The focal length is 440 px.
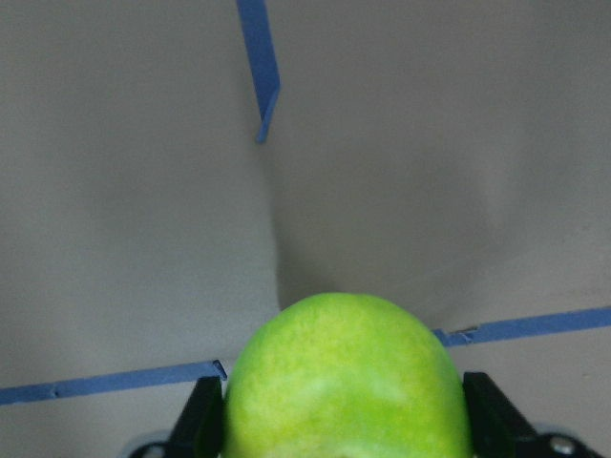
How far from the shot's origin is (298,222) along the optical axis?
0.183 meters

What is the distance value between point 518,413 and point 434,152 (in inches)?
3.70

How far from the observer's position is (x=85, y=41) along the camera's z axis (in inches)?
6.47

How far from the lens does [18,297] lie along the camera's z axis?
0.670 feet

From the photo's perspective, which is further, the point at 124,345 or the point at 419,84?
the point at 124,345

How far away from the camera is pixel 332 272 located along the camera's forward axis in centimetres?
18.9

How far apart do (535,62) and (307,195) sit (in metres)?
0.095

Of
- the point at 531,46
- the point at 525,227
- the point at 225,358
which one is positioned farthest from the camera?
the point at 225,358

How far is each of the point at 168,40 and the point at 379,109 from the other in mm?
81

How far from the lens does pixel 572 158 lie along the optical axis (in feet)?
0.547

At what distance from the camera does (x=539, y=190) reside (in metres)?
0.171

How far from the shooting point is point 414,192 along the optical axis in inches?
6.89

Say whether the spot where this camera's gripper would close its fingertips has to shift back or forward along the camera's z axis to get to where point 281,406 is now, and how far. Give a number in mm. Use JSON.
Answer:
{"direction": "back", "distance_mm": 29}

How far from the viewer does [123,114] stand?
0.173m

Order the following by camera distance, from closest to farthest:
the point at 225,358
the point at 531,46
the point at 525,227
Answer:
the point at 531,46 → the point at 525,227 → the point at 225,358

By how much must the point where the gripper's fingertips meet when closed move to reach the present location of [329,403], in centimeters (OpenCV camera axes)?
(-0.5, -0.8, -3.3)

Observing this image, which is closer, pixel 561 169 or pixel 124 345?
pixel 561 169

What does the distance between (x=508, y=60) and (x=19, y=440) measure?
0.963 ft

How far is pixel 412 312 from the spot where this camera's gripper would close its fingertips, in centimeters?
5.2

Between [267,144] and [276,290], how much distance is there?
0.208ft

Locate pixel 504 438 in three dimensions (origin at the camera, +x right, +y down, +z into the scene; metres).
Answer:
(0.051, 0.054, 0.115)

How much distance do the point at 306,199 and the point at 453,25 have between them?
0.082m

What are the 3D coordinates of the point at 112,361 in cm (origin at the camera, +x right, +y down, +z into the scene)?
(-9.4, 6.3, 21.2)

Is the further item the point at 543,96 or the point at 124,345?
the point at 124,345

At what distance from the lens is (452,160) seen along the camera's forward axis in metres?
0.170

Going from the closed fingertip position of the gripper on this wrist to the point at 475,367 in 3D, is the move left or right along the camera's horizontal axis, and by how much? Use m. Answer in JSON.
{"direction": "right", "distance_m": 0.064}

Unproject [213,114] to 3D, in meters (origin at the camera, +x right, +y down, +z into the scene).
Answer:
(-0.036, -0.044, 0.170)
